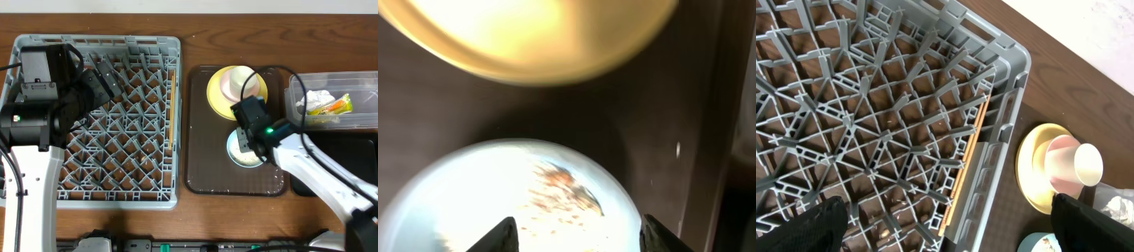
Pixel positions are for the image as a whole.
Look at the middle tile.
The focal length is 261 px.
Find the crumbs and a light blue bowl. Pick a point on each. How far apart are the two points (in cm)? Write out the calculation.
Crumbs: pixel (559, 200), depth ≈ 15.4 cm
Light blue bowl: pixel (480, 210), depth ≈ 14.9 cm
Gap in the image plane ≈ 4.6 cm
Depth gap = 15.4 - 14.9 = 0.5 cm
Distance = √(gap in the image plane² + depth gap²) = √(4.6² + 0.5²) = 4.6 cm
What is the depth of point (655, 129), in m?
0.17
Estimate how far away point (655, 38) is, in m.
0.17
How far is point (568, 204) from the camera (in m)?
0.15
